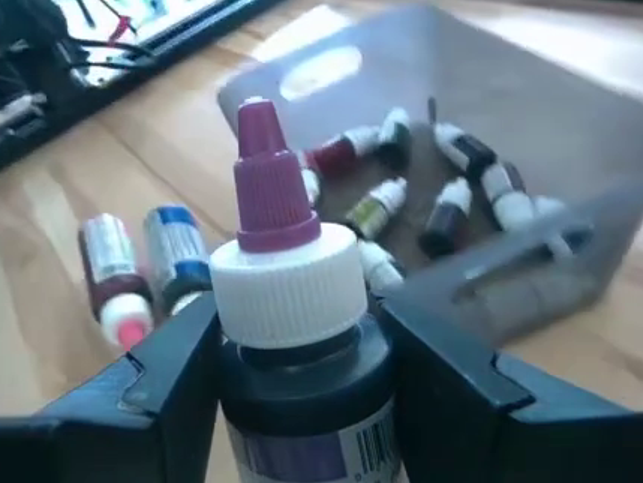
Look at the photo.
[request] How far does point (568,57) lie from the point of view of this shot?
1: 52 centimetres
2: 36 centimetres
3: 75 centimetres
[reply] 2
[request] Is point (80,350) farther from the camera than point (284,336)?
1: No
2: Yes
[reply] 2
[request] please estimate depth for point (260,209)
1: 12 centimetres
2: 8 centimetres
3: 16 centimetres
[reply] 2
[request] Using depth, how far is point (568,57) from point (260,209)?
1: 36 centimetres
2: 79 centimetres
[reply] 1
